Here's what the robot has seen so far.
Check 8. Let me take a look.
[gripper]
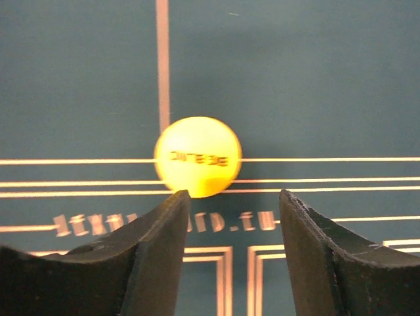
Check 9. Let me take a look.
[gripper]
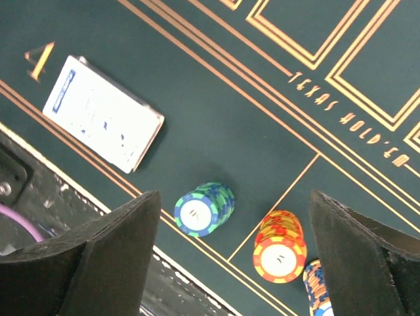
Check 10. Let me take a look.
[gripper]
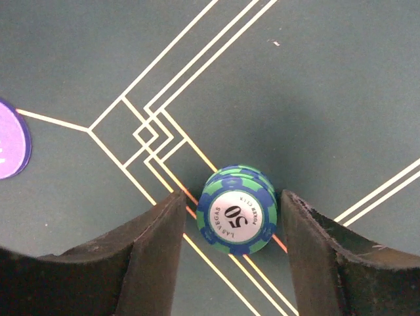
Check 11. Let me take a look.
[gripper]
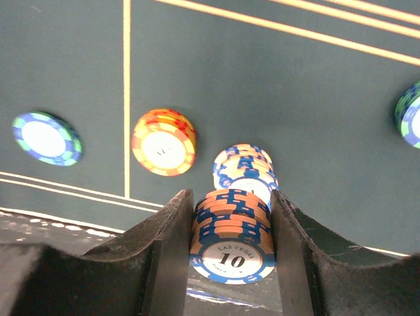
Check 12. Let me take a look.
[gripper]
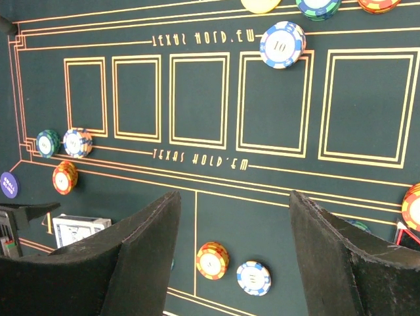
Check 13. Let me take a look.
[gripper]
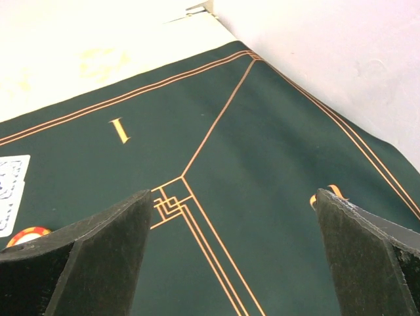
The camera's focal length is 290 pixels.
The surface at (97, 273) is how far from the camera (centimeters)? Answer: 9.5 centimeters
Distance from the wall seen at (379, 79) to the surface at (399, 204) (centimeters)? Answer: 14.3 centimeters
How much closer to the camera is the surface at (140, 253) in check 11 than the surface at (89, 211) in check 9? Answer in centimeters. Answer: 26.3 centimeters
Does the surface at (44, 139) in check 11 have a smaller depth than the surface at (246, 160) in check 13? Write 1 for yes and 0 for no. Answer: 1
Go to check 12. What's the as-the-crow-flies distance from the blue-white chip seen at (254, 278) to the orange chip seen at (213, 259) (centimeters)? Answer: 5.4 centimeters
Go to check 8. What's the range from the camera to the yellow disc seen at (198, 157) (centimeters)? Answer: 16.1 centimeters
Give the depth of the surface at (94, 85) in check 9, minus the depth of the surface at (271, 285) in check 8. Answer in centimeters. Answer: 10.7 centimeters
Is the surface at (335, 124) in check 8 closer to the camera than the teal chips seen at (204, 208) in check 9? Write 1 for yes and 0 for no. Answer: 1
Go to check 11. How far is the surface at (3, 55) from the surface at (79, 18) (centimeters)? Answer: 5.9 centimeters
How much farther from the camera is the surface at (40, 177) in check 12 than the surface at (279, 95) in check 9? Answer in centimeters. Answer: 23.3 centimeters
